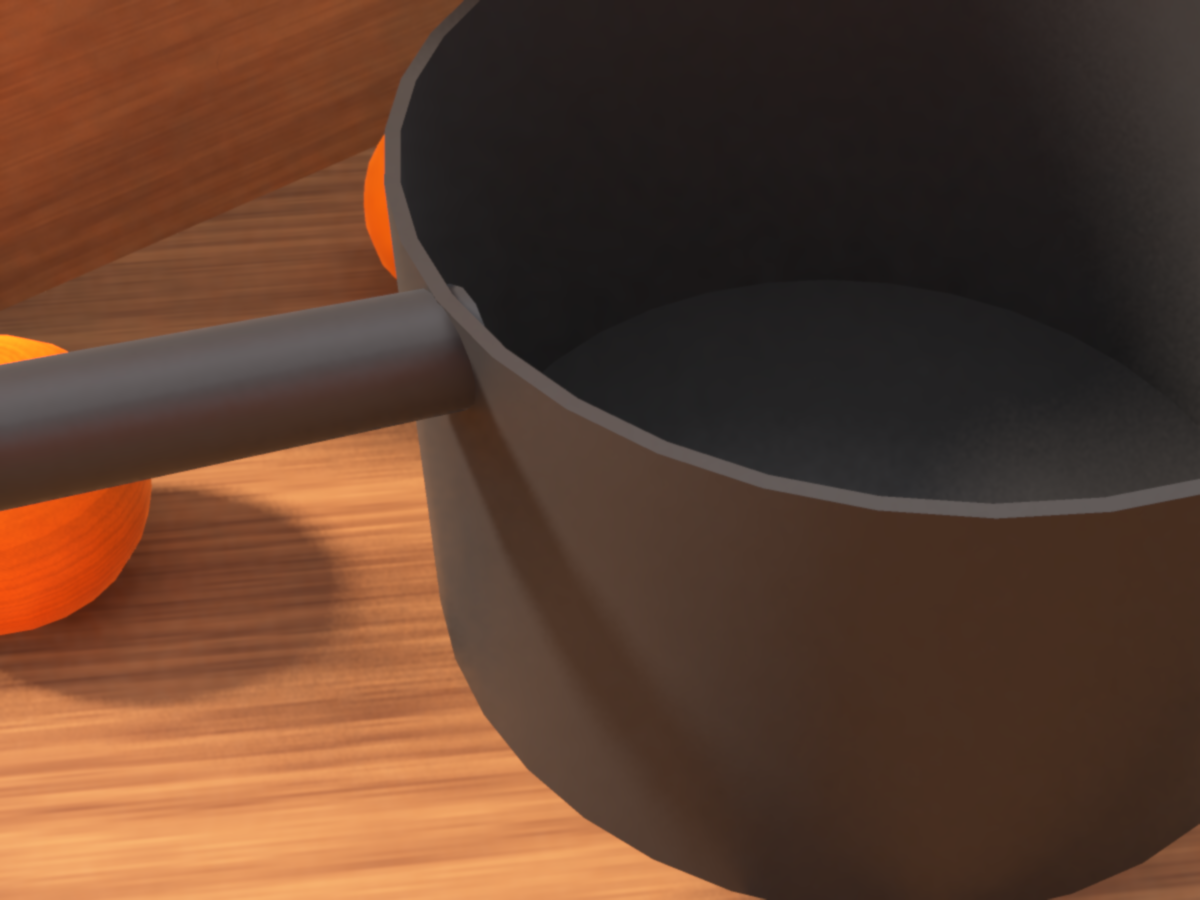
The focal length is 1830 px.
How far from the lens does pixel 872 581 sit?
0.283m

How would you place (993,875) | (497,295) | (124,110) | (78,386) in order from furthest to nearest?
(124,110) > (497,295) > (993,875) > (78,386)

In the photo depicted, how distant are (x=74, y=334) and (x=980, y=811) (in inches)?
10.70

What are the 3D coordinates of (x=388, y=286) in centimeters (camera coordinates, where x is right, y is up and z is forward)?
(-5.7, 4.4, 49.1)

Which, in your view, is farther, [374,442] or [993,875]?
[374,442]

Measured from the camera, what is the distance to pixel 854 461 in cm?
43.7

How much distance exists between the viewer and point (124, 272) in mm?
496

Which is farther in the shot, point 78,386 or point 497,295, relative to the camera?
point 497,295

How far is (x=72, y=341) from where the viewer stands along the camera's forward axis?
1.559 feet

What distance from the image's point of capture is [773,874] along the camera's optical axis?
1.143ft

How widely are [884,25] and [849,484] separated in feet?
0.359

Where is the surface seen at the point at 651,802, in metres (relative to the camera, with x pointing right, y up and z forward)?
(0.010, -0.067, 0.348)

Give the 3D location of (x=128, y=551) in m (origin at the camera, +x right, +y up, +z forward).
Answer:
(-0.102, -0.022, 0.394)

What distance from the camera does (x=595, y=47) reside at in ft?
1.361

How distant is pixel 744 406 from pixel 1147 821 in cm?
14.8

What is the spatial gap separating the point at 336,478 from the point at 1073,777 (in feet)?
0.636

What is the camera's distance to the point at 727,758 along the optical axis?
32.7cm

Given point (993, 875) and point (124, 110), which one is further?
point (124, 110)

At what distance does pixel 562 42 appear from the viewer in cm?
40.6

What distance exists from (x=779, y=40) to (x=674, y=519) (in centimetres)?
18.6

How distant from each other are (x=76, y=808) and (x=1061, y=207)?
0.269 m

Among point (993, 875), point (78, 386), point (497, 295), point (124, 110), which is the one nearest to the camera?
point (78, 386)

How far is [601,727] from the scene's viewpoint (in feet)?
1.123
